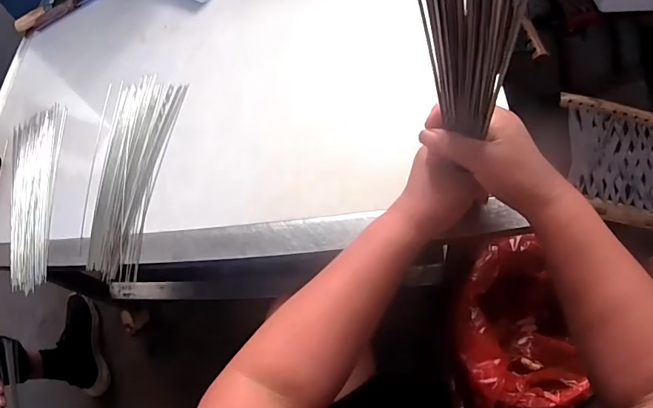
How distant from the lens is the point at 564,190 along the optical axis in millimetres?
331

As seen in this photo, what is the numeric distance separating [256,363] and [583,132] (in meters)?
0.71

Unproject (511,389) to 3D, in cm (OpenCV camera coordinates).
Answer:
(27.5, 28.3, 60.5)

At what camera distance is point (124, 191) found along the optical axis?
54.8 cm

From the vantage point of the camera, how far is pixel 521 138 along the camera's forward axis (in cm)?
34.2

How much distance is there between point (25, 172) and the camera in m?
0.60

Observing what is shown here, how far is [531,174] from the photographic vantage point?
0.34 m

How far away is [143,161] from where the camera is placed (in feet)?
1.83

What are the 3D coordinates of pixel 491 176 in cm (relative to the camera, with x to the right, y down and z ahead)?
(13.3, -2.1, 35.0)

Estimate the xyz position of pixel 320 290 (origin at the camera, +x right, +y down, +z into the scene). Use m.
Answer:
(-0.005, 0.070, 0.363)

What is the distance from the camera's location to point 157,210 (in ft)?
1.74

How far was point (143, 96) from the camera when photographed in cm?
60.7

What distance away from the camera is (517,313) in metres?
0.85

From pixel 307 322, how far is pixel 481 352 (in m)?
0.38
